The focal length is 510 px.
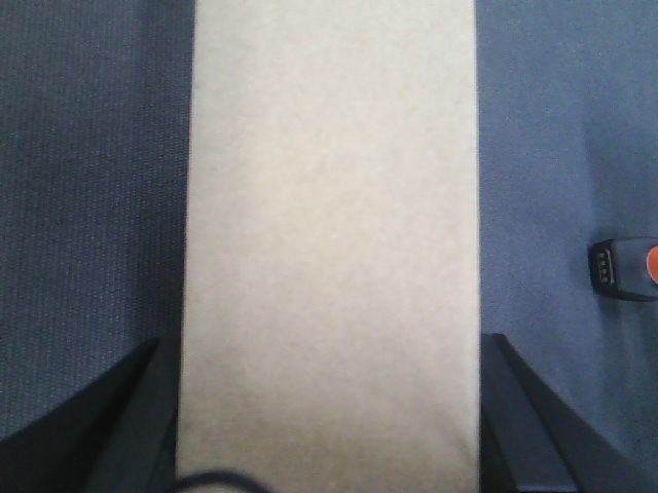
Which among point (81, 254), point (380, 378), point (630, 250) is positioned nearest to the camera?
point (380, 378)

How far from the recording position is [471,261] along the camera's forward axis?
0.08m

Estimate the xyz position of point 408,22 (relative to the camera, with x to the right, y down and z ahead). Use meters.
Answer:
(0.015, -0.034, 0.086)

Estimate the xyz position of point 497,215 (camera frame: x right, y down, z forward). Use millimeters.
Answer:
(105, -6, 303)

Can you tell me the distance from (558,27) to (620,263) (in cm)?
17.0

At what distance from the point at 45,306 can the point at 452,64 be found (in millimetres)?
178

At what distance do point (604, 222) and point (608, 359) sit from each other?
0.293ft

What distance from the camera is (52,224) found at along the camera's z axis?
0.20 meters

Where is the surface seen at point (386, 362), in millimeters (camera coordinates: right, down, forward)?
(10, 21, 77)

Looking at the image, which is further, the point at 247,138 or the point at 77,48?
the point at 77,48

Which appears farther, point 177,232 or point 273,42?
point 177,232

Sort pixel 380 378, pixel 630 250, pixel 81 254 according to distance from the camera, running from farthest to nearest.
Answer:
pixel 630 250 → pixel 81 254 → pixel 380 378

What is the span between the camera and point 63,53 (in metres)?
0.22

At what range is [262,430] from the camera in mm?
76

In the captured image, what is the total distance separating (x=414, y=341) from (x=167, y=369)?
0.04 metres

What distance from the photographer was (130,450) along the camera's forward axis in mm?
70

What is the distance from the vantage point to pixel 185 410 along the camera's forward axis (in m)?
0.08

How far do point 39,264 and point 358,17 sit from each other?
6.61 inches

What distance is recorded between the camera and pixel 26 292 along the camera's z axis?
19.0 centimetres

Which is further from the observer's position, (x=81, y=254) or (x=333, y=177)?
(x=81, y=254)

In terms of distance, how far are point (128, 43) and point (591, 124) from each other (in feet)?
0.99

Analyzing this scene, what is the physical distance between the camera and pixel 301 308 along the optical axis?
0.08 metres

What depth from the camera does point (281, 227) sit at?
0.264ft
